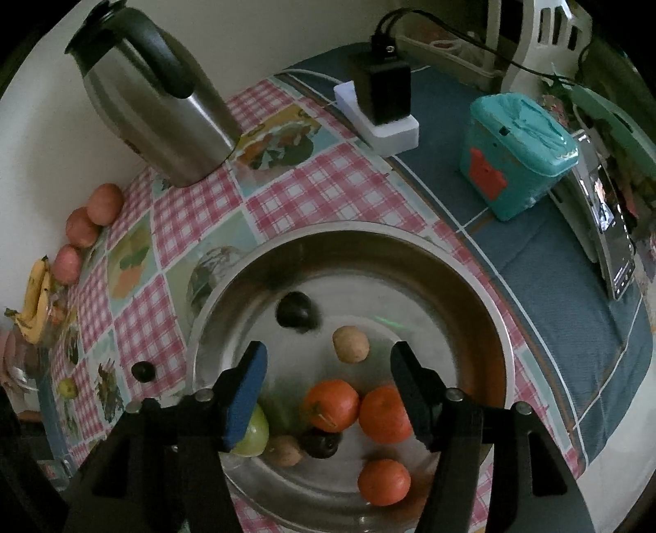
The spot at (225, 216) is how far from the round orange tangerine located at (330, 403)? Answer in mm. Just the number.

200

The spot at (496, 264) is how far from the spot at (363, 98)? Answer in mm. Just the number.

182

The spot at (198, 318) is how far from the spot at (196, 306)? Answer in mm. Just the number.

50

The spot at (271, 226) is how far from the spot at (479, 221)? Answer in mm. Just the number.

185

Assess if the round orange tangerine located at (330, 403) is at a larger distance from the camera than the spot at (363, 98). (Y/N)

N

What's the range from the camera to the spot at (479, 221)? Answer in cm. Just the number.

18.1

